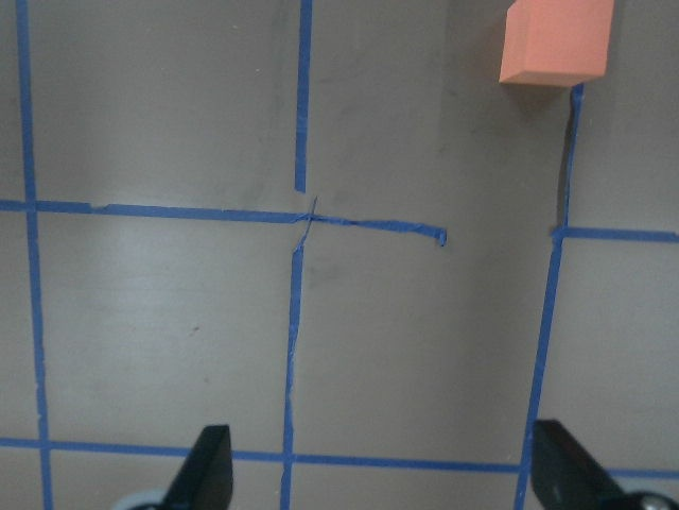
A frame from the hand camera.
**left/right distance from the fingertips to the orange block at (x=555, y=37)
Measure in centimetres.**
Looks like 14.4 cm right.

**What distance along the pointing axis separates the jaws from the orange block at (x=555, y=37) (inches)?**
8.9 in in the pointing direction.

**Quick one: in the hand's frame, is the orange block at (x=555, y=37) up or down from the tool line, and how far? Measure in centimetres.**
Move 19.8 cm up.

